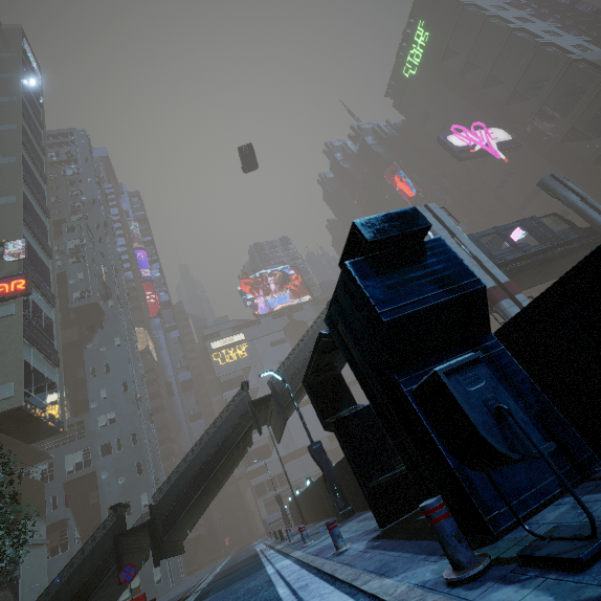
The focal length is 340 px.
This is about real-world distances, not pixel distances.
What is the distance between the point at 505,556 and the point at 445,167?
90721mm

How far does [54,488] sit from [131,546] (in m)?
24.1

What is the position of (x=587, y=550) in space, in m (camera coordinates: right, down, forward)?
(1.89, 1.65, 2.27)

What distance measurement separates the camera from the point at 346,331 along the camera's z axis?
208 inches

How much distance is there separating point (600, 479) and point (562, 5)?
10808 cm

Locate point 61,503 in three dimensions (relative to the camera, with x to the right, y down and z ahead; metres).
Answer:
(-22.18, 18.80, 30.37)

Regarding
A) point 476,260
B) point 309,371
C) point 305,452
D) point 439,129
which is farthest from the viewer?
point 305,452

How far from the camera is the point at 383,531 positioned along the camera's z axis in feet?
23.1

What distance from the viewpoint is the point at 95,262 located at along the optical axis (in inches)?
1774

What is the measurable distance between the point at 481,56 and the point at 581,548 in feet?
264

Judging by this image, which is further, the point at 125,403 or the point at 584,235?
the point at 125,403

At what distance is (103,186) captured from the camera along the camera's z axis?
213 ft

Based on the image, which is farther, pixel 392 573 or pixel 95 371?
pixel 95 371

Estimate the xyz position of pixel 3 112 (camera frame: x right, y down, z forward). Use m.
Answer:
(-31.75, -20.05, 34.76)

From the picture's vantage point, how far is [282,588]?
6.44m

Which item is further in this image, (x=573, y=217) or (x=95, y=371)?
(x=573, y=217)

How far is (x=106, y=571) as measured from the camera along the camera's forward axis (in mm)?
12723

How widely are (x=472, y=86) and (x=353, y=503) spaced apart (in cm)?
7547

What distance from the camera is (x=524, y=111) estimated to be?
5701 centimetres

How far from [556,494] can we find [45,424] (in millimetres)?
27271

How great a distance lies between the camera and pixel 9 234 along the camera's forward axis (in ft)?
84.3

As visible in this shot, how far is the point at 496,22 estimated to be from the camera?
58.0 m

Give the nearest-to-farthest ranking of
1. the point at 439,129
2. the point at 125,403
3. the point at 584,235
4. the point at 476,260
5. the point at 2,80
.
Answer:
the point at 476,260, the point at 584,235, the point at 125,403, the point at 2,80, the point at 439,129
